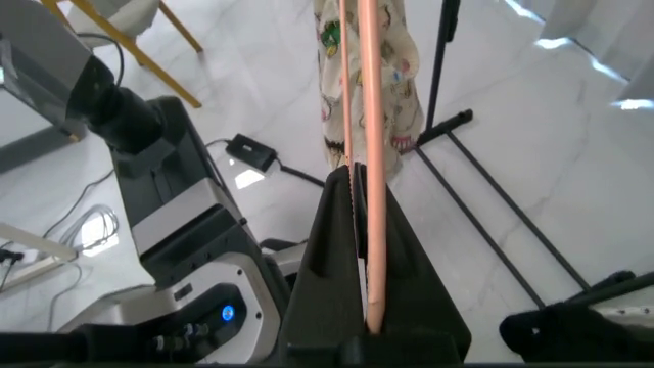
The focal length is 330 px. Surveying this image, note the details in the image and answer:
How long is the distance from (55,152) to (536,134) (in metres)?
2.21

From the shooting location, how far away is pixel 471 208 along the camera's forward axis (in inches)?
44.68

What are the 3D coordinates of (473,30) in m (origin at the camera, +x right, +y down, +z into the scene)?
(0.683, -0.711, 1.495)

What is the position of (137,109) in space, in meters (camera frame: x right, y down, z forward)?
(-0.288, -0.115, 0.501)

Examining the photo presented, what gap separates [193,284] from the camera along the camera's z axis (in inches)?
17.26

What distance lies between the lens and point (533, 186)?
1.13 meters

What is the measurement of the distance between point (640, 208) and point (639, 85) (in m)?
0.43

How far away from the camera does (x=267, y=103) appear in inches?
59.01

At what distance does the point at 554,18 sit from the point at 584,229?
848mm

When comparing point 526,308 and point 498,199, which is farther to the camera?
point 498,199

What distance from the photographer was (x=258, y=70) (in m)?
1.61

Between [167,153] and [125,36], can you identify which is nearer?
[167,153]

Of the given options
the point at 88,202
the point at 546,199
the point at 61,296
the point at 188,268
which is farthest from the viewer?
the point at 88,202

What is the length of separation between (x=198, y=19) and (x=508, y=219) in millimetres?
1900

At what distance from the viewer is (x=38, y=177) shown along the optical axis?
63.40 inches

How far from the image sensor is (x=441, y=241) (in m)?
1.10

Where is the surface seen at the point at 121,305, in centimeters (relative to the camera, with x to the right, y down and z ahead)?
(-25.1, 14.8, 40.1)

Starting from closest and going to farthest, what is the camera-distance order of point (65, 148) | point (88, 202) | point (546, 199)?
1. point (546, 199)
2. point (88, 202)
3. point (65, 148)

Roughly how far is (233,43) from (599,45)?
162.4 cm

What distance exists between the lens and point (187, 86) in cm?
166.3

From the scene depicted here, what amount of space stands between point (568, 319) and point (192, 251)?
24.05 inches

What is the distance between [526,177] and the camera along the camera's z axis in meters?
1.15

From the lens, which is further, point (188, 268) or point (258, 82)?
point (258, 82)
